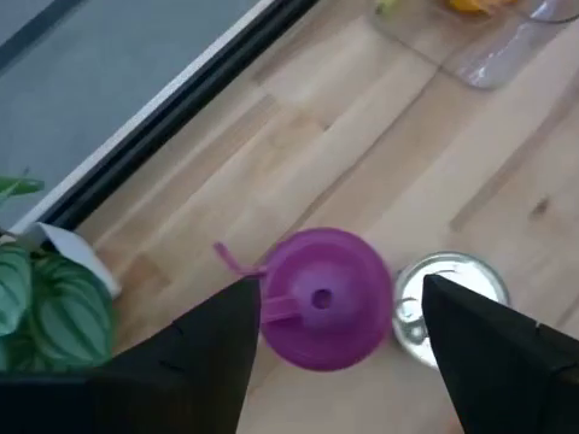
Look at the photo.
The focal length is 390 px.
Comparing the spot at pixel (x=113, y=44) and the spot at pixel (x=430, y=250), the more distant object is the spot at pixel (x=113, y=44).
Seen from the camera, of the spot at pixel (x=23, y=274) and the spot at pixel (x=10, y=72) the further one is the spot at pixel (x=10, y=72).
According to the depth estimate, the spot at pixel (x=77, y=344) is 22.5 cm from the camera.
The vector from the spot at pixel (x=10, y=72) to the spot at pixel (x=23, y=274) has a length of 152.1 cm.
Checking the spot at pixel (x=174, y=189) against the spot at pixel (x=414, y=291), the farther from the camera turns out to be the spot at pixel (x=174, y=189).
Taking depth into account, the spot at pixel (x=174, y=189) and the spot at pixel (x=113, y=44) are 127.9 cm apart.
